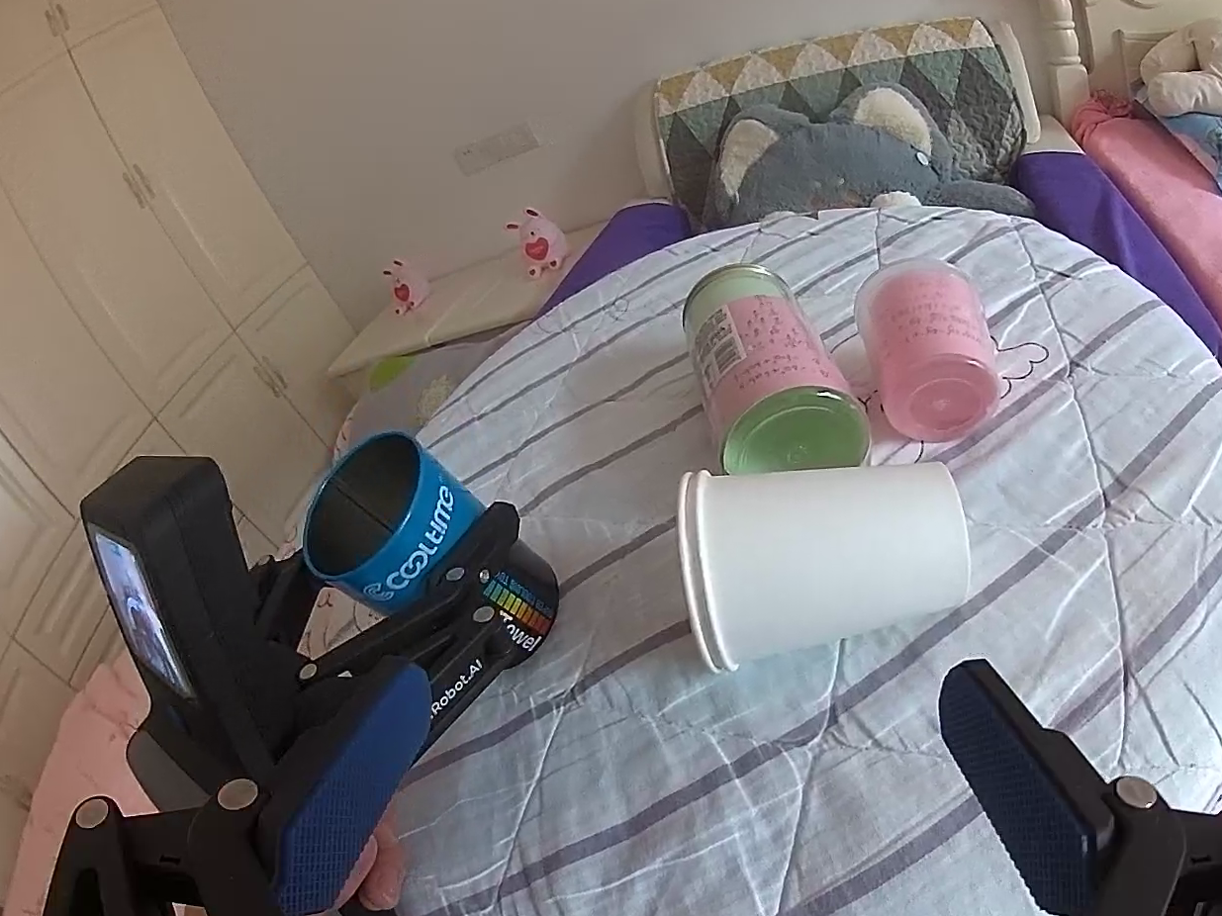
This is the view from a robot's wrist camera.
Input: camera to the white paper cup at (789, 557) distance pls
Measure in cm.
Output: 18.5 cm
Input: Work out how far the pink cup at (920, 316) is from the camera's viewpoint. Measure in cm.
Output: 24.7 cm
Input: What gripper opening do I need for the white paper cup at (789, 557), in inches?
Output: 2.2 in
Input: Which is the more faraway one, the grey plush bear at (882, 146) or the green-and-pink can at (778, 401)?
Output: The grey plush bear
